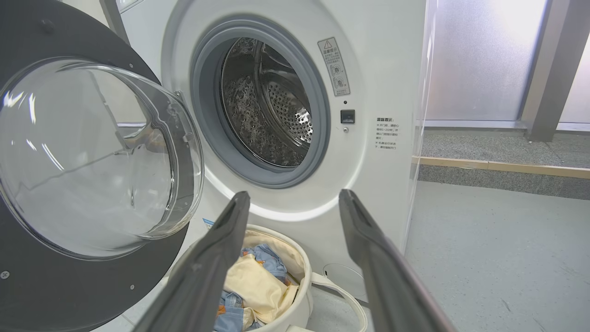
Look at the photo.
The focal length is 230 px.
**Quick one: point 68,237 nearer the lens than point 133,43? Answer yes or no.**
yes

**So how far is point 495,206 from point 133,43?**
119.7 centimetres

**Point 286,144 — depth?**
78.6 centimetres

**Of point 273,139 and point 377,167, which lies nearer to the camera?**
point 377,167

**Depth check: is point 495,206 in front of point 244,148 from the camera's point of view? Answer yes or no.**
no

